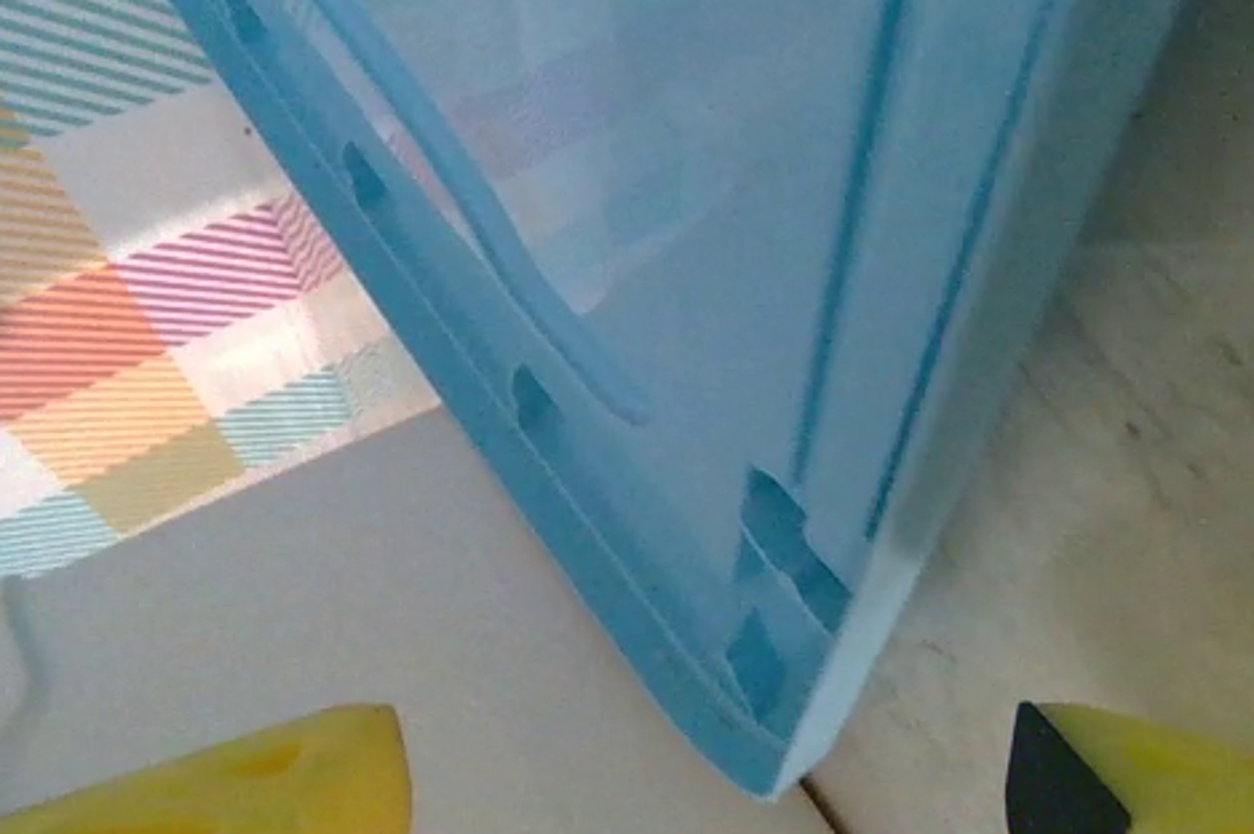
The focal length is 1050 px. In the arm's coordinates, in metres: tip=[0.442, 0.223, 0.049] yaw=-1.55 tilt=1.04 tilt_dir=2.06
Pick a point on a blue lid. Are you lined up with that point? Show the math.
Blue lid: pixel (696, 60)
Spot straight below the gripper: (988, 565)
Error right in the image ≈ -0.041 m
Error up in the image ≈ 0.038 m
Image right, in the arm's axes = (cos(yaw), sin(yaw)) = (cos(-1.55), sin(-1.55)) = (0.021, -1.000)
Image up, in the arm's axes = (-sin(yaw), cos(yaw)) = (1.000, 0.021)
Move = error right × image right + error up × image up = -0.041 × (0.021, -1.000) + 0.038 × (1.000, 0.021) = (0.037, 0.042) m
New position = tip + move = (0.442, 0.223) + (0.037, 0.042) = (0.479, 0.265) m
Length of the move = √(0.037² + 0.042²) = 0.056 m
Lined up (within 0.02 m)? 0.056 ≥ 0.02, so no
